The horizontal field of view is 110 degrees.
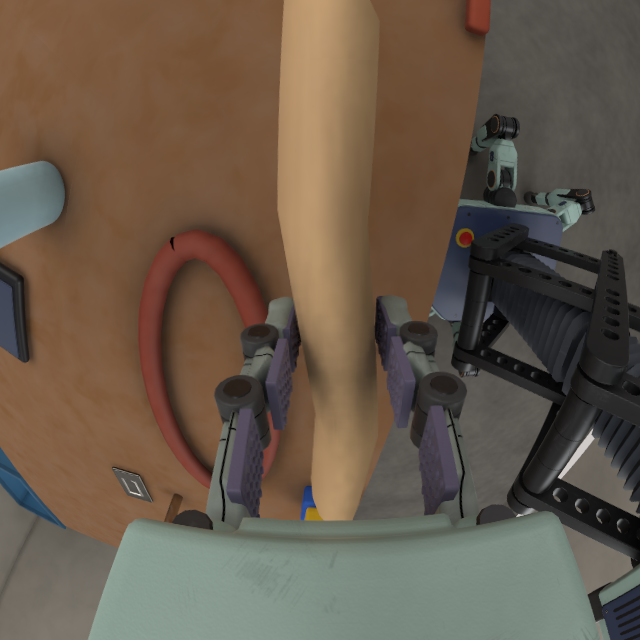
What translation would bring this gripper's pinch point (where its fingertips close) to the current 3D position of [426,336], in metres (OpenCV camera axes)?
(0.031, -0.002, -0.023)

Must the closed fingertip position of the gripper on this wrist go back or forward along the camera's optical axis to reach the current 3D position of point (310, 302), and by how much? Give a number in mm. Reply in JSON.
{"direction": "back", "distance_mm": 35}

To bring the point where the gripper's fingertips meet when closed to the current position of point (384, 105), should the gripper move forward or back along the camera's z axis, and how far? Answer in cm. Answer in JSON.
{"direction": "forward", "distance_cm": 4.7}

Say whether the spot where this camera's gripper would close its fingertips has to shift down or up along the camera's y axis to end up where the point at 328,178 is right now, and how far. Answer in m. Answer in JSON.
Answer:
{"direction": "up", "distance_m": 0.046}

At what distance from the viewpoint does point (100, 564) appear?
4.784ft

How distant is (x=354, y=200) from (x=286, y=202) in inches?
0.78

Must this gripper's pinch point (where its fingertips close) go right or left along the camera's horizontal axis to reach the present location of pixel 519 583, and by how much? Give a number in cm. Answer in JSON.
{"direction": "right", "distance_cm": 2.1}

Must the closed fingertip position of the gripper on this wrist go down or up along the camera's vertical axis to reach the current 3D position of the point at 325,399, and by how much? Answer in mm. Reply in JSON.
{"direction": "down", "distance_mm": 23}

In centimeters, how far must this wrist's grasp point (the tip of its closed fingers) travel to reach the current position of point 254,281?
12.2

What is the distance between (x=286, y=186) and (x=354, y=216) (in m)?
0.022

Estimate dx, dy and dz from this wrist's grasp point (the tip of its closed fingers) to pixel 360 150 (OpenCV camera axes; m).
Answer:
(0.003, -0.055, -0.055)

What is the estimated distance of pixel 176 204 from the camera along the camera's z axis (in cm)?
22.4

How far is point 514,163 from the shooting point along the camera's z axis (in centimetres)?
65.4

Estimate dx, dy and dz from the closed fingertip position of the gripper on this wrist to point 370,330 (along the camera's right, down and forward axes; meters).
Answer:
(0.011, -0.004, -0.018)

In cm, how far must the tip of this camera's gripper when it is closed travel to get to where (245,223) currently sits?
13.6

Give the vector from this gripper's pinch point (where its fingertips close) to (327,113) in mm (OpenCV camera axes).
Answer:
(-6, -61, -65)

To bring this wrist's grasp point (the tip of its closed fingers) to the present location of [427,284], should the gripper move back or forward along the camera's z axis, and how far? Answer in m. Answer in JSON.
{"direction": "forward", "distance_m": 0.111}

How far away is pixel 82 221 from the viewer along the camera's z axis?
0.751 ft

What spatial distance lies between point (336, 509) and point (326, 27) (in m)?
0.209

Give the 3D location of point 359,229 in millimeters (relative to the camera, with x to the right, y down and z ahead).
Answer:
(12, -28, 99)
